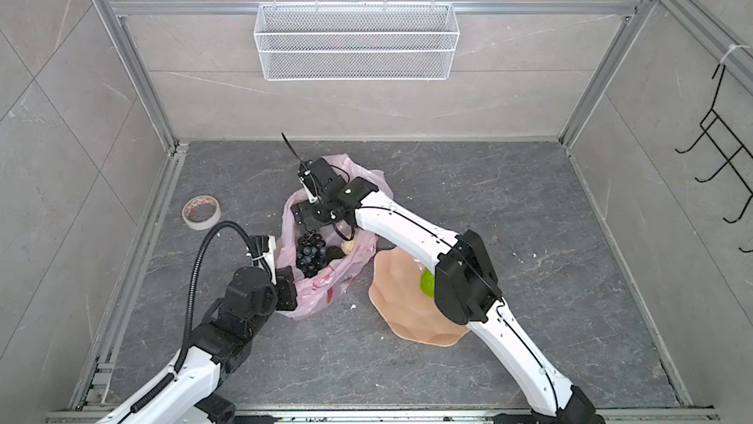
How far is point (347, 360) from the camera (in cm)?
84.0
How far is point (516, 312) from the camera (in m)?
0.909
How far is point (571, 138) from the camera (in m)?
1.236
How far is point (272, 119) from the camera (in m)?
1.209
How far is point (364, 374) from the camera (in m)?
0.825
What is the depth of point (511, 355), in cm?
64.8
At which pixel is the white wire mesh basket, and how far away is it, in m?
(298, 46), 0.955 m
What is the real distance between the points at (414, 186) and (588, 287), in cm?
46.6
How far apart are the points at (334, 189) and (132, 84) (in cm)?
64.9
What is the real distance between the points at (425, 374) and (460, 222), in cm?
37.7
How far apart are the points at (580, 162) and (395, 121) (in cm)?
56.5
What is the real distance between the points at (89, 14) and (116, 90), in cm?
17.2
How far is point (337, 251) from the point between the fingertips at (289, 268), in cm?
13.6
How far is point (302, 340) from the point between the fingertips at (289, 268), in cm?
15.5
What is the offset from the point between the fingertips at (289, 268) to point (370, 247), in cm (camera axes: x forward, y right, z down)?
2.9, 16.9, -3.8
